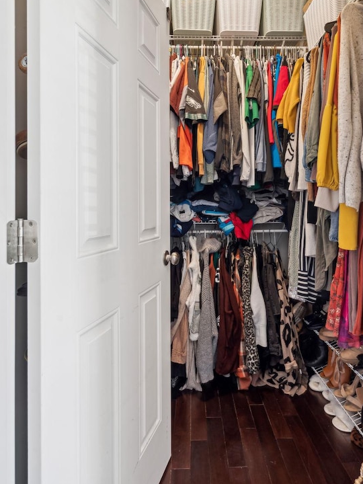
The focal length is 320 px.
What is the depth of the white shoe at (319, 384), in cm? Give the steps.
Edges: (308, 385), (327, 385)
True size across the view ≈ 11.5 cm
Size in the image = 327 - 308 = 19 px
Distance = focal length · true size / size in the image = 320 · 11.5 / 19 = 193.7 cm
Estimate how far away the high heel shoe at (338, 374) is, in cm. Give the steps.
Edges: (339, 357), (329, 388)
True size across the view ≈ 17.8 cm
Size in the image = √((339 - 329)² + (388 - 357)²) = 33 px
Distance = focal length · true size / size in the image = 320 · 17.8 / 33 = 172.6 cm
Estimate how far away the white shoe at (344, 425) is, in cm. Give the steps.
Edges: (332, 419), (351, 431)
True size across the view ≈ 11.6 cm
Size in the image = √((351 - 332)² + (431 - 419)²) = 22 px
Distance = focal length · true size / size in the image = 320 · 11.6 / 22 = 168.7 cm
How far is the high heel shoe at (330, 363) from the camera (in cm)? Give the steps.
Edges: (334, 350), (324, 378)
True size across the view ≈ 17.7 cm
Size in the image = √((334 - 324)² + (378 - 350)²) = 30 px
Distance = focal length · true size / size in the image = 320 · 17.7 / 30 = 188.8 cm
